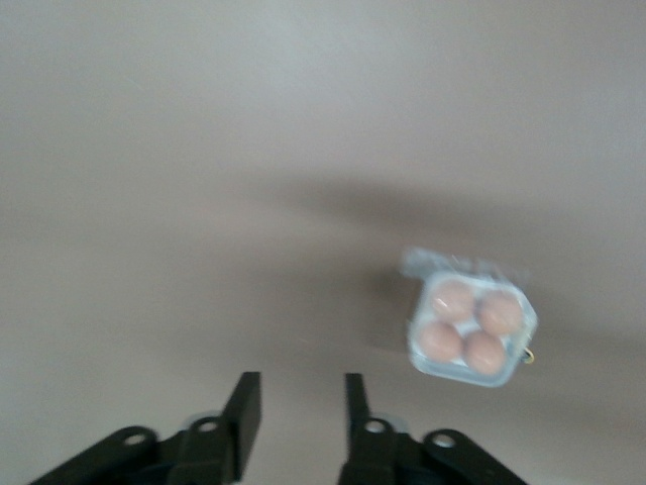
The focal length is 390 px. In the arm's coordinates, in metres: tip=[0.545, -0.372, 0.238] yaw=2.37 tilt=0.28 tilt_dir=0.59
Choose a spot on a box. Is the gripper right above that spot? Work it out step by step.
Box: at (470, 328)
Going straight down, the gripper lands at: (329, 221)
Offset right in the image ≈ 0.142 m
Offset up in the image ≈ -0.103 m
Image right, in the arm's axes = (cos(yaw), sin(yaw)) = (cos(2.37), sin(2.37)) = (-0.717, 0.697)
Image up, in the arm's axes = (-sin(yaw), cos(yaw)) = (-0.697, -0.717)
Move = offset right × image right + offset up × image up = 0.142 × (-0.717, 0.697) + (-0.103) × (-0.697, -0.717) = (-0.030, 0.173) m
Target = tip + move = (0.545, -0.372) + (-0.030, 0.173) = (0.515, -0.199) m
Distance to move = √((-0.030)² + 0.173²) = 0.176 m
Lined up (within 0.02 m)? 0.176 ≥ 0.02, so no
